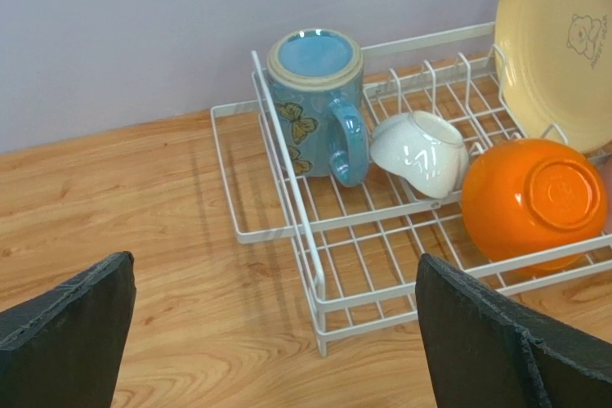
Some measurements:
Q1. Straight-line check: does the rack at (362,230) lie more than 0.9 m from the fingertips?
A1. no

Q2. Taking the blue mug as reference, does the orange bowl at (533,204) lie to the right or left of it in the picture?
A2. right

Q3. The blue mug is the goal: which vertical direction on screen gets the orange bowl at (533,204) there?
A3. up

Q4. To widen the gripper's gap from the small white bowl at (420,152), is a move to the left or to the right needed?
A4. left

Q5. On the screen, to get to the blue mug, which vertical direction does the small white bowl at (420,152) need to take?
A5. up

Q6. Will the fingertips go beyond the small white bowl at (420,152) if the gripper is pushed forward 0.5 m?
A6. yes

